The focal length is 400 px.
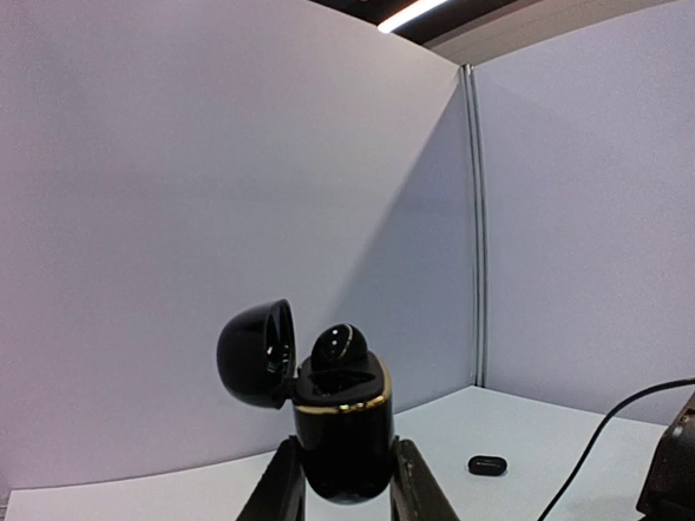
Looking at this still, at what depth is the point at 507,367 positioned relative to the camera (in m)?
1.026

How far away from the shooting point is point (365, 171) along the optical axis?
0.852 meters

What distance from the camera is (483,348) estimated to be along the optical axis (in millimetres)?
1090

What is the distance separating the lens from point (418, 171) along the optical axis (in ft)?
3.124

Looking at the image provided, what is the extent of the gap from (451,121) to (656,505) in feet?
3.380

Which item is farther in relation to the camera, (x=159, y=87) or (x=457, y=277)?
(x=457, y=277)

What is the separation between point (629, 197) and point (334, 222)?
66.4cm

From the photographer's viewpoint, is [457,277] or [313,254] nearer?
[313,254]

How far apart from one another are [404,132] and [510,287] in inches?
19.48

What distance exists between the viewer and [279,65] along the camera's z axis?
2.370 feet

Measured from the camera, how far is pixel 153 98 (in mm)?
582

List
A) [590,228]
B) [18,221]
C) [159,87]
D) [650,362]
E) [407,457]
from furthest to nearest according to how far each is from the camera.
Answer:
[590,228]
[650,362]
[159,87]
[18,221]
[407,457]

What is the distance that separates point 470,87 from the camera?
1086 millimetres

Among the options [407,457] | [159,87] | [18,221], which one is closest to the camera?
[407,457]

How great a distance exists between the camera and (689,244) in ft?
2.067

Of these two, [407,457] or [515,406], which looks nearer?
[407,457]

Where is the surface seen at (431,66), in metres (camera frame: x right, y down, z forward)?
(0.229, -0.528, 0.994)

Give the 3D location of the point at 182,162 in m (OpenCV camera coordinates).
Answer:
(-0.276, -0.164, 0.620)

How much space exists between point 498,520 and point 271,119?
2.521 ft

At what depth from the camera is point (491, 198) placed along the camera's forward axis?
1.063 metres

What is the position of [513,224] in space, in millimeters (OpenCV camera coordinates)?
(443, -94, 1007)

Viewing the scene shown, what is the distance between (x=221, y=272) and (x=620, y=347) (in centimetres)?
86.3

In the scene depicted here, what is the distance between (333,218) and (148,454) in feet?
1.857
